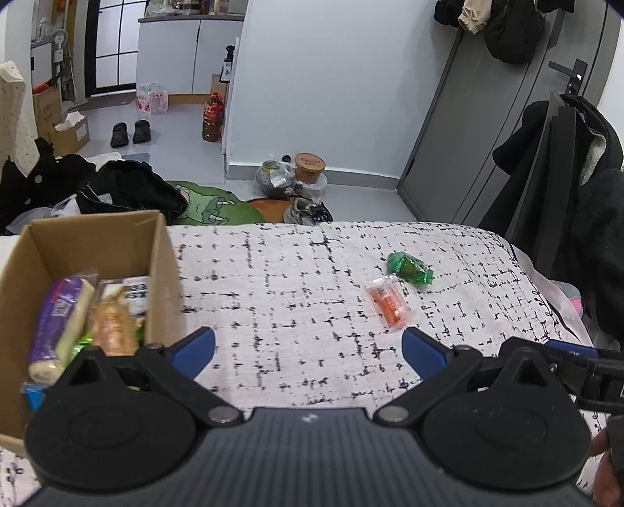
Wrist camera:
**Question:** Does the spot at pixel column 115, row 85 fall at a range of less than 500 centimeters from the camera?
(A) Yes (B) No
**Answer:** (A) Yes

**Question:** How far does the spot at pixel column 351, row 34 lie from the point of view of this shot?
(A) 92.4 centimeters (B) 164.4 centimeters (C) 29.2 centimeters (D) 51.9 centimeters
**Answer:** (A) 92.4 centimeters

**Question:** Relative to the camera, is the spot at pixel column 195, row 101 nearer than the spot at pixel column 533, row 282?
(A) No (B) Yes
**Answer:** (A) No

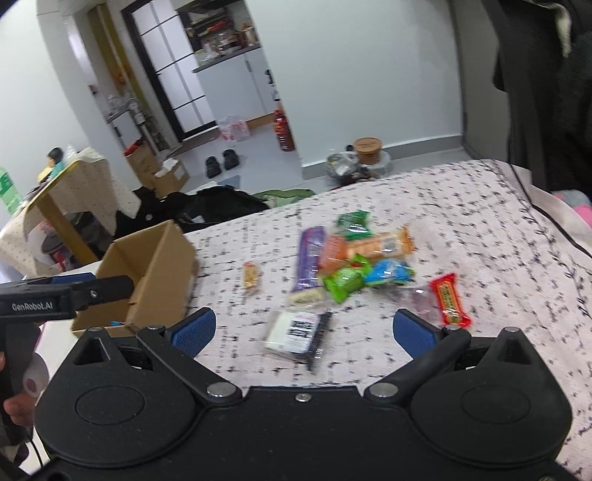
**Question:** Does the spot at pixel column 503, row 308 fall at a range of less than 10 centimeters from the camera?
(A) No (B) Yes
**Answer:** (A) No

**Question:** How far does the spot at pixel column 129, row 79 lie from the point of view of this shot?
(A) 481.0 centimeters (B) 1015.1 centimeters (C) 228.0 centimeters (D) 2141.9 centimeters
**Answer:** (C) 228.0 centimeters

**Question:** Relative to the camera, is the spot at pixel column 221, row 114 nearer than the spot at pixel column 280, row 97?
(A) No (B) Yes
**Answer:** (A) No

